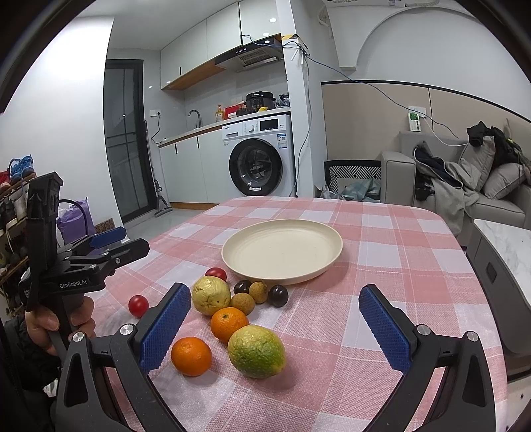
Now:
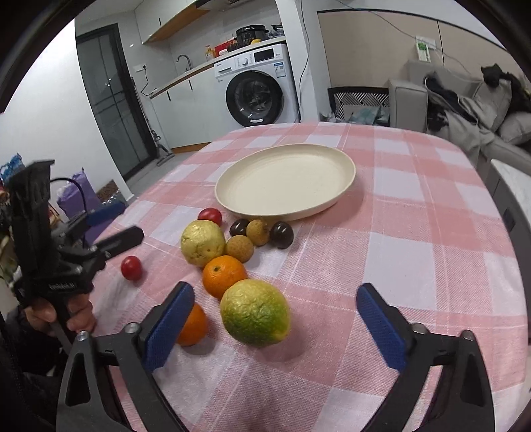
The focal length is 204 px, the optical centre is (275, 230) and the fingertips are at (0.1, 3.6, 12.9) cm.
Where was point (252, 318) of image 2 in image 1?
[257, 352]
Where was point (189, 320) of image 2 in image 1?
[194, 355]
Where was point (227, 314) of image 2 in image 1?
[236, 348]
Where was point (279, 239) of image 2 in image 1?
[276, 299]
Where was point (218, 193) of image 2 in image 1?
[224, 256]
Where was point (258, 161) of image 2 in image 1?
[260, 231]
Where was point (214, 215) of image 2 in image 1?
[220, 274]
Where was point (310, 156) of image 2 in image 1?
[305, 231]
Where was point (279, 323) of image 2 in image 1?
[278, 357]
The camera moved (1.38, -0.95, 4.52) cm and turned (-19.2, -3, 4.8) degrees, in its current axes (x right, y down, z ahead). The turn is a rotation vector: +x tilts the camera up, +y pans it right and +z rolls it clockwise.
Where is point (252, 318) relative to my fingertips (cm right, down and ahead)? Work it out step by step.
Same point in image 1: (257, 352)
Lens distortion: too large to triangulate
Estimated depth ≈ 11.3 cm
Right of the camera ≈ -1.4 cm
Down from the camera ≈ 5.3 cm
From the fingertips = (right, down, depth) − fingertips = (-1.4, 5.3, 11.3) − (0.1, 3.6, 12.9) = (-1.5, 1.7, -1.6) cm
Is that point where the fingertips would close? maybe
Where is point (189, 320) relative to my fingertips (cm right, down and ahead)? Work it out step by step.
Same point in image 1: (194, 355)
Lens distortion: too large to triangulate
Estimated depth ≈ 13.5 cm
Right of the camera ≈ -6.6 cm
Down from the camera ≈ 6.9 cm
From the fingertips = (right, down, depth) − fingertips = (-6.6, 6.9, 13.5) − (0.1, 3.6, 12.9) = (-6.7, 3.3, 0.6) cm
Is that point where the fingertips would close? no
